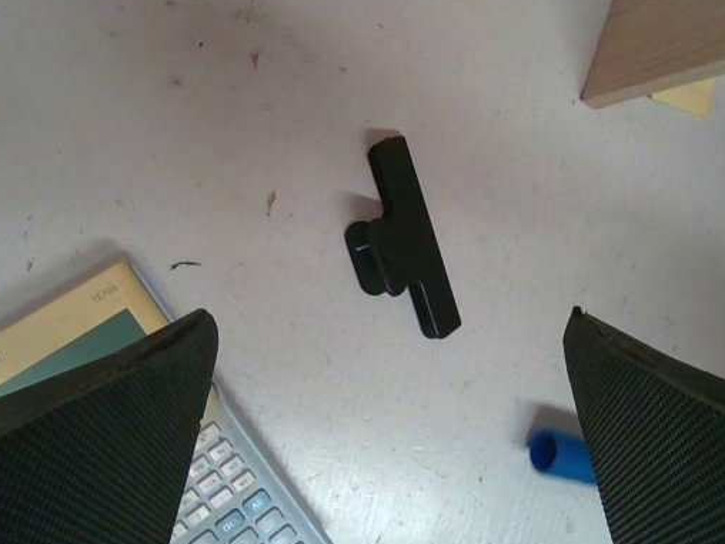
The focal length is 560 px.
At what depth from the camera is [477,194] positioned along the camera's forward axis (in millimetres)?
289

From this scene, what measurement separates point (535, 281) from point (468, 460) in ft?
0.338

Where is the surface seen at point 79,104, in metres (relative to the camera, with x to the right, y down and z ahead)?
(-0.112, -0.066, 0.225)

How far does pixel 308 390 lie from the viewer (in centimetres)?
26.6

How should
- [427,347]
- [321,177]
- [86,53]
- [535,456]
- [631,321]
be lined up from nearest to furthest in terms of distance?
1. [86,53]
2. [321,177]
3. [427,347]
4. [535,456]
5. [631,321]

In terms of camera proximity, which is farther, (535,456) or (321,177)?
(535,456)

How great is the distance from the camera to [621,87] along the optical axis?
27.9 cm

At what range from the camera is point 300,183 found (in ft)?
0.844

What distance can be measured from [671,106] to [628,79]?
0.077 meters

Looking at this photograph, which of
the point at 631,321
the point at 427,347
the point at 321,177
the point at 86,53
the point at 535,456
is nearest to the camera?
the point at 86,53

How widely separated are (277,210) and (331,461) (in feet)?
0.402

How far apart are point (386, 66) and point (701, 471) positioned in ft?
0.751

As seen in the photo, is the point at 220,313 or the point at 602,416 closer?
the point at 602,416

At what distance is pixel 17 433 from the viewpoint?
0.075m

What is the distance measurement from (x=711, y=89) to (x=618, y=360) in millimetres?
313

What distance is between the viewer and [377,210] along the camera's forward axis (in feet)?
0.890

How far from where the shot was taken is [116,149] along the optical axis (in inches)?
9.08

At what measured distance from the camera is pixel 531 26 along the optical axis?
0.959 ft

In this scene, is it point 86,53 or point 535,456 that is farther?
point 535,456

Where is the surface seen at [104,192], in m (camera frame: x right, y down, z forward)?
(-0.104, -0.032, 0.230)

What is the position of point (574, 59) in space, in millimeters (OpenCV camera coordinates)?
(119, -119, 303)

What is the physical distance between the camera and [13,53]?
216 mm
